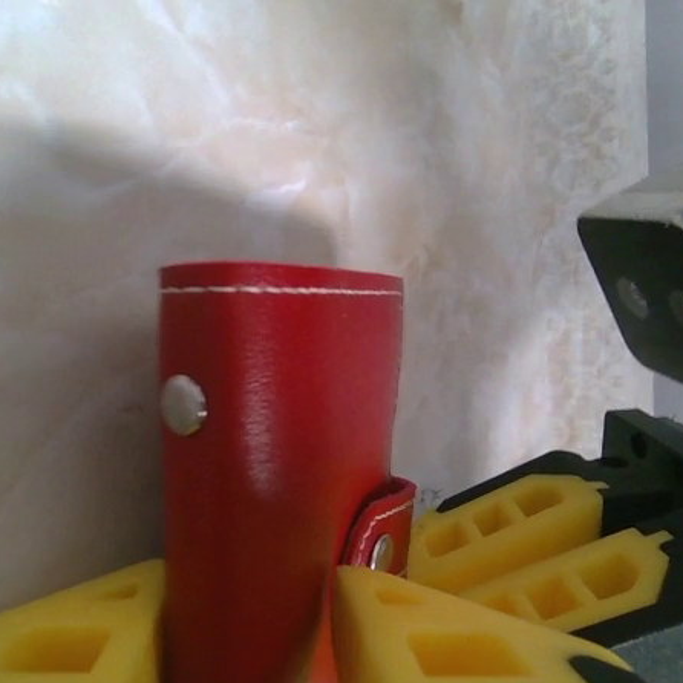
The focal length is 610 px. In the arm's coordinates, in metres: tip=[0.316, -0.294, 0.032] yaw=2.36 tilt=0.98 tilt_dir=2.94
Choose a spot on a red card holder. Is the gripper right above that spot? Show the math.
Red card holder: pixel (279, 444)
Spot straight below the gripper: (258, 592)
Gap right in the image ~ -0.015 m, after correcting for the viewing angle (in raw pixels, the point is right of the landing spot)
Gap up in the image ~ 0.026 m
Image right, in the arm's axes = (cos(yaw), sin(yaw)) = (cos(2.36), sin(2.36)) = (-0.710, 0.704)
Image up, in the arm's axes = (-sin(yaw), cos(yaw)) = (-0.704, -0.710)
Move = gap right * image right + gap up * image up = -0.015 * (-0.710, 0.704) + 0.026 * (-0.704, -0.710) = (-0.008, -0.029) m
New position = tip + move = (0.316, -0.294) + (-0.008, -0.029) = (0.308, -0.323) m
Length of the move = sqrt((-0.008)**2 + (-0.029)**2) = 0.030 m
Lined up (within 0.02 m)? 0.030 >= 0.02, so no
